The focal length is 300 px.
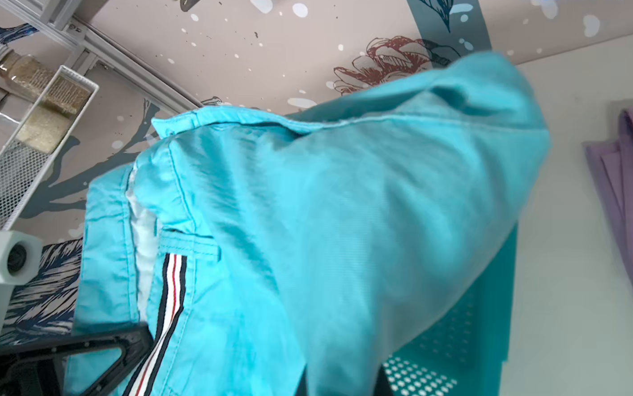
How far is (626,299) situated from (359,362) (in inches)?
13.18

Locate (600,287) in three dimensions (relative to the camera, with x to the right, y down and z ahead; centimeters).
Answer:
(27.4, 8.0, 27.4)

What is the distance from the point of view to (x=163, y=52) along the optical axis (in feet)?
2.018

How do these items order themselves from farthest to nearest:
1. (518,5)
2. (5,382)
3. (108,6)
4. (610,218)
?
1. (108,6)
2. (518,5)
3. (610,218)
4. (5,382)

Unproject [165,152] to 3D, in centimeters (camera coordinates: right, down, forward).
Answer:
(-9.3, -2.7, 19.5)

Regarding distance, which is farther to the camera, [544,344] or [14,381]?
[544,344]

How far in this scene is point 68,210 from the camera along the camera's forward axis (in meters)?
0.601

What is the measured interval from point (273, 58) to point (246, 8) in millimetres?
94

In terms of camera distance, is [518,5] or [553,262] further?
[518,5]

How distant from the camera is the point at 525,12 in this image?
0.373m

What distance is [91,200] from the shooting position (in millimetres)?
231

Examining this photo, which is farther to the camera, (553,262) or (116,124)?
(116,124)

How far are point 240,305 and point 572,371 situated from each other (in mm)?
304

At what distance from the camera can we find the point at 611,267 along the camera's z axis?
273mm

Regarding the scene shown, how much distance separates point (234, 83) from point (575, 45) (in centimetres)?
59.2

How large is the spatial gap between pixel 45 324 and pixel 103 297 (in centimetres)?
49.1

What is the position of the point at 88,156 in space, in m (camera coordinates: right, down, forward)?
(-0.440, -0.077, 0.617)

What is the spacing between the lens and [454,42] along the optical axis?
43.6 centimetres

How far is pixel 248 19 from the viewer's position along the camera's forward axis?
50.1cm

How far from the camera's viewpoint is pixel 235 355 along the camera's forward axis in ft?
0.608

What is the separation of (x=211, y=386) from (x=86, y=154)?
0.606 meters

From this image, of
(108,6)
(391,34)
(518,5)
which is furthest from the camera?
(108,6)

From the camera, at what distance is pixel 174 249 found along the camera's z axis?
0.682ft
